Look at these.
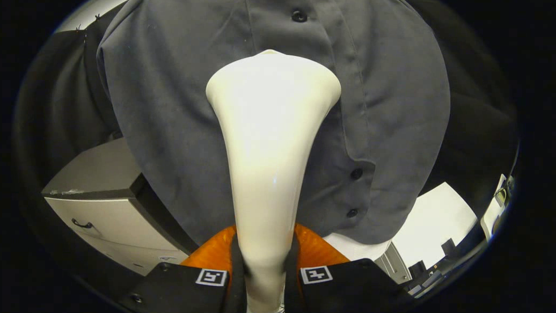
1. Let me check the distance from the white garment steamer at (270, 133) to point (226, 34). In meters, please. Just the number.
0.130
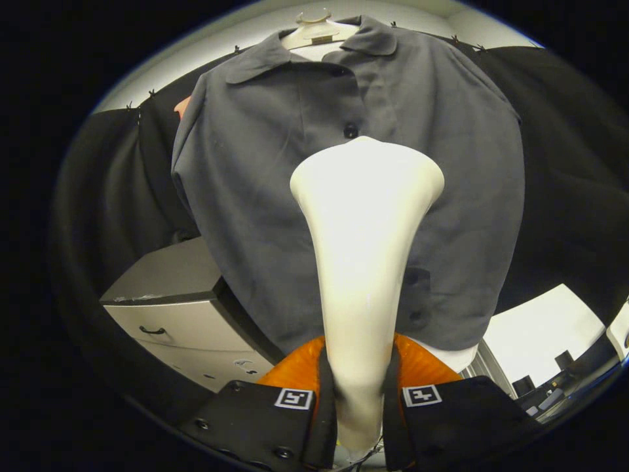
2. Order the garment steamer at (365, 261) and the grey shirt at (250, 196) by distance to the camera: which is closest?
garment steamer
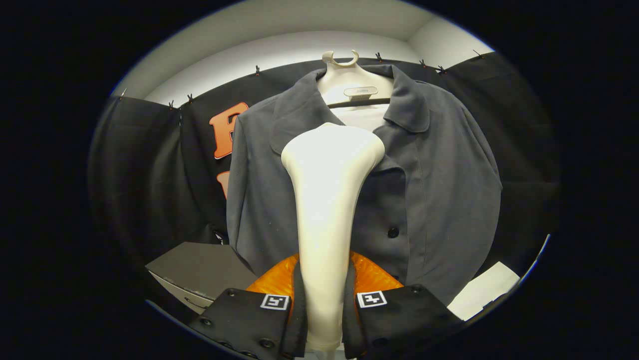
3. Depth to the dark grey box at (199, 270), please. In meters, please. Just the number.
0.323
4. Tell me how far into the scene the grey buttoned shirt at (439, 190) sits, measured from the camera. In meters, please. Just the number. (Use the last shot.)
0.188
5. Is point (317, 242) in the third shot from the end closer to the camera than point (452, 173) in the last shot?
Yes
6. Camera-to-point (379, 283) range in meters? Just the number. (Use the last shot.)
0.079
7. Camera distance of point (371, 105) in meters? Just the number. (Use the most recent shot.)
0.203
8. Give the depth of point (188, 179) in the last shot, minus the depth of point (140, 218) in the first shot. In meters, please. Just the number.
0.698
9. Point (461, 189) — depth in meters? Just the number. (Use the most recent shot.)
0.184
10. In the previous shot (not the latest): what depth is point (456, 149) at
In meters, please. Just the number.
0.185
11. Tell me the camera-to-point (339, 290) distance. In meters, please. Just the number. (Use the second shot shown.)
0.098
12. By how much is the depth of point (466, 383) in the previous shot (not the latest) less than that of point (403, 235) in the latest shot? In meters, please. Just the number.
0.143
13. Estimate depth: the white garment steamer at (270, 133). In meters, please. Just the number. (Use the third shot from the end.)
0.093
